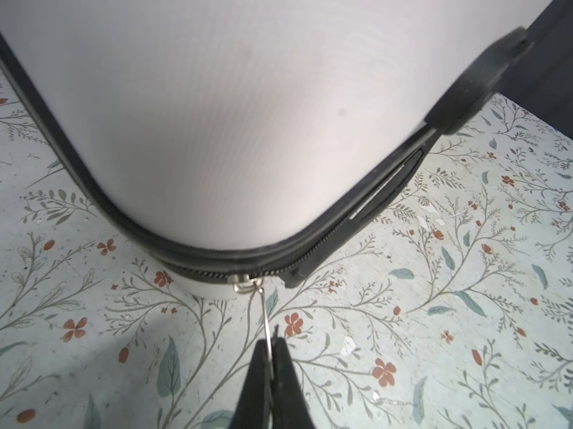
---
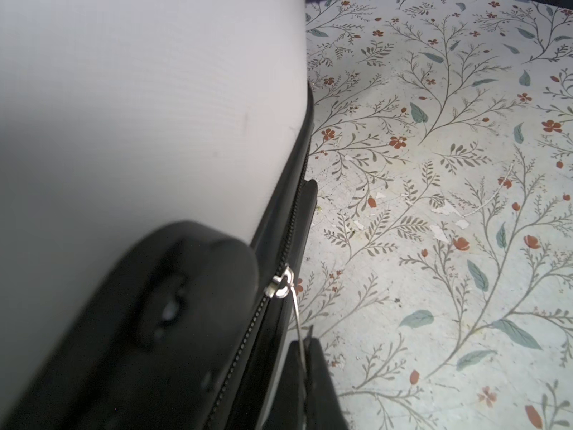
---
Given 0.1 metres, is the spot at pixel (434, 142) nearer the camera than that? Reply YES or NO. NO
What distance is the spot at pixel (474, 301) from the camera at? 0.172 metres
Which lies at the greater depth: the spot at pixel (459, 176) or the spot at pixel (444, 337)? the spot at pixel (459, 176)
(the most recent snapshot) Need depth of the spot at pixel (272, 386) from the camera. 0.119 metres
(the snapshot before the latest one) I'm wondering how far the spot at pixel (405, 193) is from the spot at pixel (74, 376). 0.328 metres
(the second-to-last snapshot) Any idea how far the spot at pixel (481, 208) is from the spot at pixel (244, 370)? 0.322 metres
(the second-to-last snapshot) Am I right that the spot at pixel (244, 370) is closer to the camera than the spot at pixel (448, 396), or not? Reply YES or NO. YES
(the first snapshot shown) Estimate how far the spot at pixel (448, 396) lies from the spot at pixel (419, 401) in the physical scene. 0.026 metres
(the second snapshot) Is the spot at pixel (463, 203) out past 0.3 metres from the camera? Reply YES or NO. NO
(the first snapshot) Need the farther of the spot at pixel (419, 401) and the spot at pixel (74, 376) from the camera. the spot at pixel (419, 401)
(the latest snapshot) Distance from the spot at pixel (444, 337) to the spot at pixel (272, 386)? 0.129 metres
